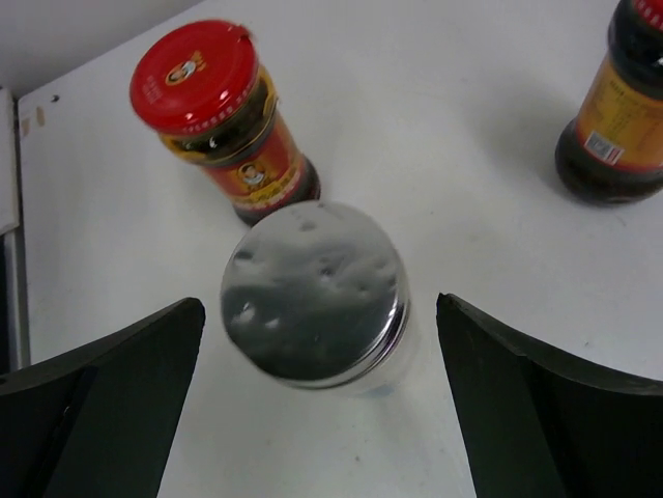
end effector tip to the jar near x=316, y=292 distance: 3 cm.
